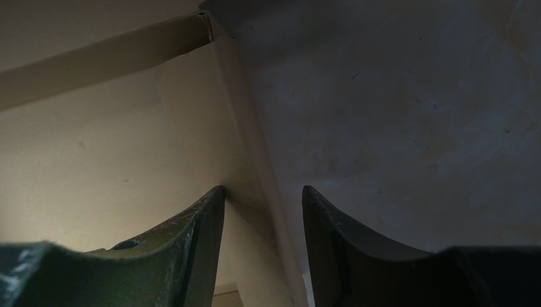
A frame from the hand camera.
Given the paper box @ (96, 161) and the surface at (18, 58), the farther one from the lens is the paper box @ (96, 161).
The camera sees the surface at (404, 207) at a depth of 20.1 cm.
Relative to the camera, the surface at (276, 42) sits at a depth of 16.0 cm.
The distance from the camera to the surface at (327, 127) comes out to 17.9 cm.
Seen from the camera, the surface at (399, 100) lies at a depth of 17.3 cm.
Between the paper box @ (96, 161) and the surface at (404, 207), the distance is 21.8 cm.
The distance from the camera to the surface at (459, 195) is 19.8 cm.
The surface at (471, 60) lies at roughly 16.5 cm from the camera.
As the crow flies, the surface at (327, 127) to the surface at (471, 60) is 9.5 cm.
